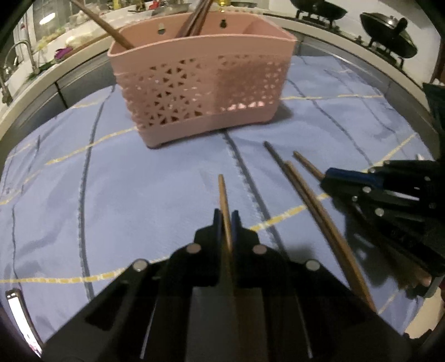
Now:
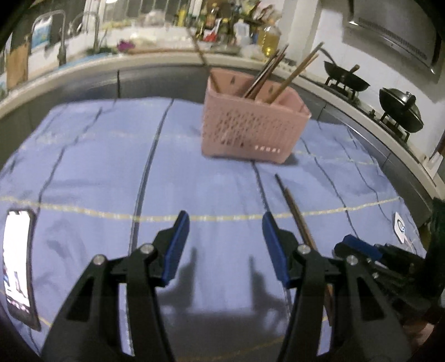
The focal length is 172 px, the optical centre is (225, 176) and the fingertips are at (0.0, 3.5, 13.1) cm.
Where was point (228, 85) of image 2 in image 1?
[155, 37]
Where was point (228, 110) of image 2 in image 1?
[153, 68]
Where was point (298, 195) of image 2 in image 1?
[306, 167]
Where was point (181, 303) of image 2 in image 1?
out of view
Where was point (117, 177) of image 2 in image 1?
[59, 223]
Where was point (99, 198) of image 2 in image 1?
[51, 257]
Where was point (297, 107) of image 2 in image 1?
[273, 32]
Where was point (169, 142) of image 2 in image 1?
[105, 146]
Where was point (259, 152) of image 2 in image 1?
[229, 115]
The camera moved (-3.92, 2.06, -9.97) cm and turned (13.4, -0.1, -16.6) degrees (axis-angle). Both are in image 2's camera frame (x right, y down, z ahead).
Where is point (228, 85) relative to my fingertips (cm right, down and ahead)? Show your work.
In image 1: (155, 37)
Lens distortion: too large to triangulate
Estimated depth ≈ 27.1 cm
Right of the camera ≈ 0.5 cm
Down from the camera ≈ -15.7 cm
Offset = (right, down, depth) - fingertips = (0.5, -15.7, 27.1) - (0.0, 3.5, 13.1) = (0.5, -19.2, 14.0) cm
Between the fingers? no
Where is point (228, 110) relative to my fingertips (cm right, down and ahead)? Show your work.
In image 1: (153, 68)
Lens distortion: too large to triangulate
Estimated depth ≈ 21.6 cm
Right of the camera ≈ 0.4 cm
Down from the camera ≈ -8.6 cm
Offset = (right, down, depth) - fingertips = (0.4, -8.6, 21.6) - (0.0, 3.5, 13.1) = (0.4, -12.1, 8.5) cm
Between the fingers? no
